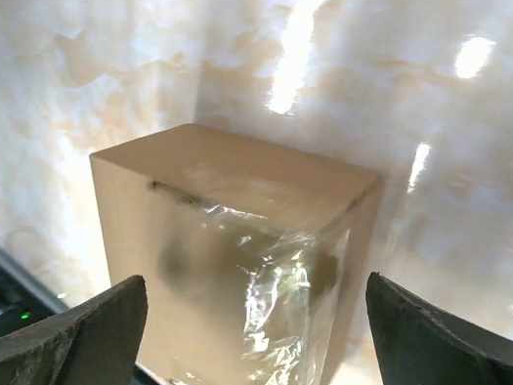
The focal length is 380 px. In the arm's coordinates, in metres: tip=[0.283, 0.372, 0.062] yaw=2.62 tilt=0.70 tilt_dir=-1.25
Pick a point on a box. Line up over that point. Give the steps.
Box: at (244, 232)
Spot straight below the gripper: (258, 282)
Gap right in the picture ~ 0.006 m (measured in the arm's xy plane; from this camera angle, the point appears left of the landing spot)
Gap up in the picture ~ 0.030 m
Picture right, in the arm's axes = (cos(yaw), sin(yaw)) = (cos(2.62), sin(2.62)) = (-0.867, 0.498)
Picture up, in the arm's axes = (-sin(yaw), cos(yaw)) = (-0.498, -0.867)
Move = gap right * picture right + gap up * picture up = 0.006 * (-0.867, 0.498) + 0.030 * (-0.498, -0.867) = (-0.020, -0.023) m
Target = tip + move = (0.283, 0.372) + (-0.020, -0.023) = (0.263, 0.349) m
Distance to move = sqrt((-0.020)**2 + (-0.023)**2) = 0.030 m
Lined up before moving (within 0.02 m)? 0.030 >= 0.02, so no
